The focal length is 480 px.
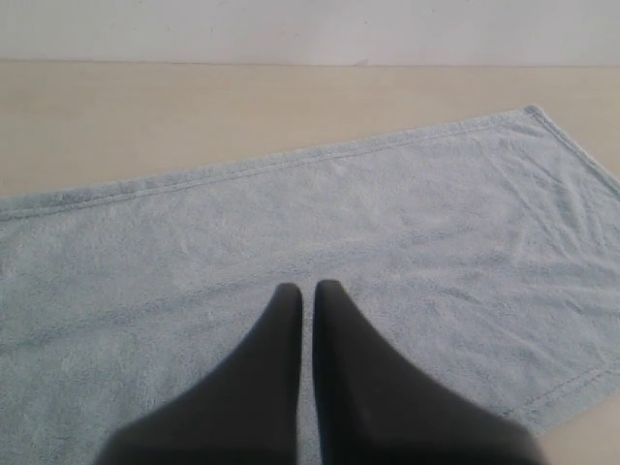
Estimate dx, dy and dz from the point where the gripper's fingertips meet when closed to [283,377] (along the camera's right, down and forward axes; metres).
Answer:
(-0.005, -0.006, -0.047)

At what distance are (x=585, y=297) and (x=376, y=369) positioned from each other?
0.489 meters

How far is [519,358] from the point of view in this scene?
42.1 cm

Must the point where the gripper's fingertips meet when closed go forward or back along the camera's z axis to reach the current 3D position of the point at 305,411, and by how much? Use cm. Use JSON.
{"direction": "forward", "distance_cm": 23.5}

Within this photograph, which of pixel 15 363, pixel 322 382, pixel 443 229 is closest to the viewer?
pixel 322 382

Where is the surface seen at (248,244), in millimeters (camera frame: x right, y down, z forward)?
(-56, 32, 447)

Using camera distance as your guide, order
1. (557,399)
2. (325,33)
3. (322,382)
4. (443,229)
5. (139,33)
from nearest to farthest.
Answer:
(322,382) → (557,399) → (443,229) → (139,33) → (325,33)

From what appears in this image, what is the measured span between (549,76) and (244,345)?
0.858 meters

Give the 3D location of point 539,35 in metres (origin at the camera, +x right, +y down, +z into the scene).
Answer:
(0.361, -0.274, 0.751)

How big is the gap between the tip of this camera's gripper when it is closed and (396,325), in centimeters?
31.6

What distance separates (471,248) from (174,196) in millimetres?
306

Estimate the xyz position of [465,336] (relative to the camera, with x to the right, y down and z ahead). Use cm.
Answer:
(14.0, 11.1, 42.5)

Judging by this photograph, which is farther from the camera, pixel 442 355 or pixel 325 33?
pixel 325 33

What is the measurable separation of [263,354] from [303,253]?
371mm

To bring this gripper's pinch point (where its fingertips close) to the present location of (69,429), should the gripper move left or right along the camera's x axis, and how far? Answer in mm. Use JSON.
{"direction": "left", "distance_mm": 160}

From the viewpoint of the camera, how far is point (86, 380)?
0.341 m

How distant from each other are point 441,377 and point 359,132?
0.313m

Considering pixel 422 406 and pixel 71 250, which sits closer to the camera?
pixel 422 406

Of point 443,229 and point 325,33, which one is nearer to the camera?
point 443,229

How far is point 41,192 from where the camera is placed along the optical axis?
44.0 cm

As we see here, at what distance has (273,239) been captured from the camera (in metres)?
0.456

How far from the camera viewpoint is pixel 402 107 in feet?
2.143

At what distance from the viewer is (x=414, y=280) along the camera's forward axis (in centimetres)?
45.4

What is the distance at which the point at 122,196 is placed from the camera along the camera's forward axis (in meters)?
0.455

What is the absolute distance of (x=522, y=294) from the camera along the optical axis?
1.537 ft

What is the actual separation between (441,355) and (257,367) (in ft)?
1.206

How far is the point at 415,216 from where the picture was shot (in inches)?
20.14
